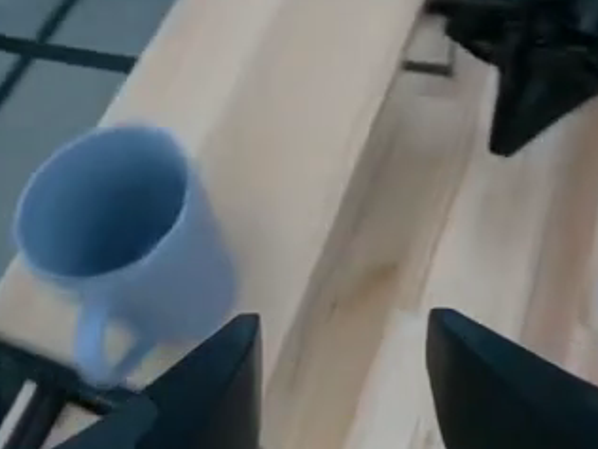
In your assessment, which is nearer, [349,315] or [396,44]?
[396,44]

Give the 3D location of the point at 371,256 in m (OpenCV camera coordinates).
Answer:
(0.060, 0.027, 0.512)

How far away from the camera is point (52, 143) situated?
6.152 feet

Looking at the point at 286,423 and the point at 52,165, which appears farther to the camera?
the point at 286,423

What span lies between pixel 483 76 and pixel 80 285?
1.492 ft

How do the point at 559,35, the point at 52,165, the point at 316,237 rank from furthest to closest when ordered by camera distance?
1. the point at 559,35
2. the point at 316,237
3. the point at 52,165

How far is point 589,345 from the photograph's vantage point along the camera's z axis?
0.442 metres

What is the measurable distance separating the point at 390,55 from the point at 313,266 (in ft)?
0.546

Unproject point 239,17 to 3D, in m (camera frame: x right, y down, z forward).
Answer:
(-0.046, -0.159, 0.473)

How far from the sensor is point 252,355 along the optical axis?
9.0 cm

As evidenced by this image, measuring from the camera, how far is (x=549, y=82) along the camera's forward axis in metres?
0.423

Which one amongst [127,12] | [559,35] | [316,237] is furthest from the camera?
[127,12]

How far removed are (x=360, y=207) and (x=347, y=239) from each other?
3.4 cm

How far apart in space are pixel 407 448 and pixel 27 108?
1.902 meters

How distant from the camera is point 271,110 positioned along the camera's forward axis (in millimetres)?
419

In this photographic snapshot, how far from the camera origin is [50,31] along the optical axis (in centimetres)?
216.4

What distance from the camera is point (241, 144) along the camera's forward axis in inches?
16.06

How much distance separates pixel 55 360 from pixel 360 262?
255mm

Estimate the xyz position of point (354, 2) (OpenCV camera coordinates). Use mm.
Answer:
(41, -164, 457)

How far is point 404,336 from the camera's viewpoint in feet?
1.550

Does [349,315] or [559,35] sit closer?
[559,35]

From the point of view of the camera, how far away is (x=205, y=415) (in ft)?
0.218

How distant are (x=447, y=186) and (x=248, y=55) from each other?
205 mm
